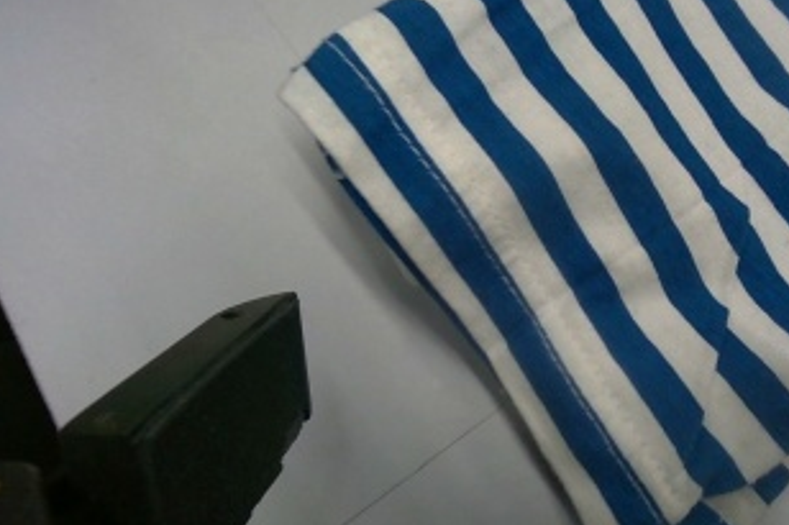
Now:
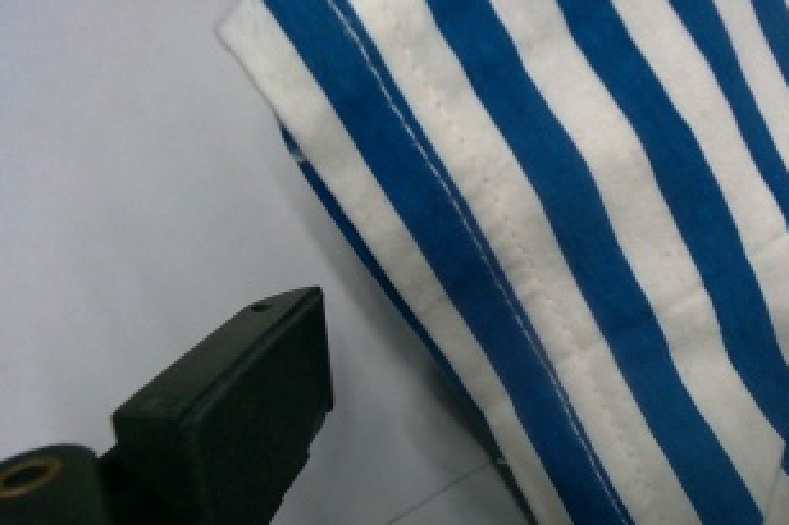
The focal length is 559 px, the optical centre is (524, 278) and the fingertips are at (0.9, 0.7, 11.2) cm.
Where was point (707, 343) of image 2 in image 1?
[648, 287]
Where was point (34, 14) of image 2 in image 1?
[94, 95]
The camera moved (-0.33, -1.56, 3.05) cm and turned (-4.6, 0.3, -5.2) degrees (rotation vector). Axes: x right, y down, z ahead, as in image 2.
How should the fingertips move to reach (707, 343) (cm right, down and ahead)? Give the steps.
Same point in image 1: (648, 287)
Lens distortion: small
With the camera's turn undone = (648, 287) rotated by (4.6, -0.3, 5.2) degrees = (646, 253)
Parallax in y = 253 − 343 = -90 px
Pixels from centre = 253 − 278 = -25 px
Depth = (focal length × move down − pixels from centre × move ahead) / parallax = (559 × (-1.56) − (-25) × 3.05) / (-90) = (-872.04 − (-76.25)) / (-90) = -795.79 / (-90) = 8.8 cm
Right of the camera = (x − centre x) × depth / focal length = (707 − 524) × 8.8 / 559 = 2.9 cm
Down from the camera = (y − centre y) × depth / focal length = (343 − 278) × 8.8 / 559 = 1.0 cm
From the fingertips = (right, down, depth) − fingertips = (2.9, 1.0, 8.8) − (0.9, 0.7, 11.2) = (2.0, 0.3, -2.4) cm
Between the fingers? maybe
